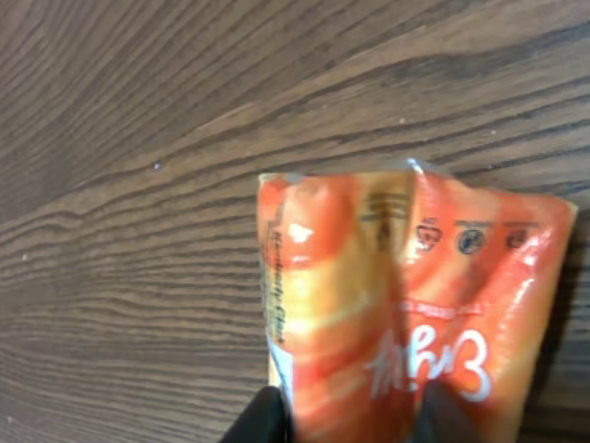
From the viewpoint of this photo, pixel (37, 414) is 0.281 m away.
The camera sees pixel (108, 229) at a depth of 0.225 m.
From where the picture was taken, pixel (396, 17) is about 0.121 m away.
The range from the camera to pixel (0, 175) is 0.325 m.
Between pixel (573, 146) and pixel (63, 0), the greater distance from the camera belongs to pixel (63, 0).
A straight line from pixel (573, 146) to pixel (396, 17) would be 0.054 m long.
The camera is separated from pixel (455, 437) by 0.069 m.
